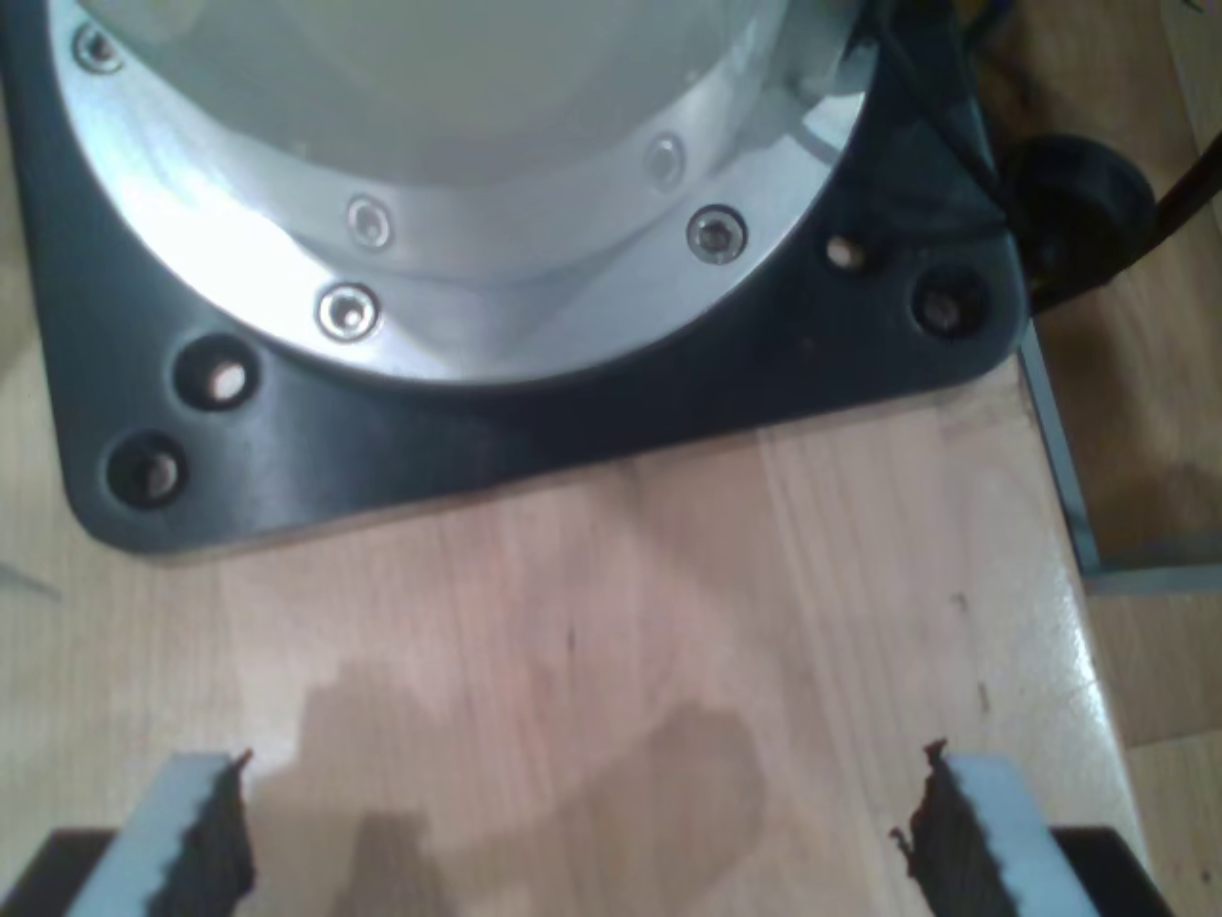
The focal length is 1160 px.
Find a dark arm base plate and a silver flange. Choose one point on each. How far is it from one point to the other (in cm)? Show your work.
Dark arm base plate: pixel (571, 411), depth ~ 17.3 cm
Silver flange: pixel (478, 289), depth ~ 16.4 cm
Gap across the image ~ 2.1 cm
Depth gap = 17.3 - 16.4 = 0.9 cm
Distance = sqrt(gap across the image**2 + depth gap**2) = sqrt(2.1**2 + 0.9**2) = 2.3 cm
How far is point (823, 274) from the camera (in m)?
0.176
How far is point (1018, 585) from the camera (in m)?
0.177
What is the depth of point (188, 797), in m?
0.114
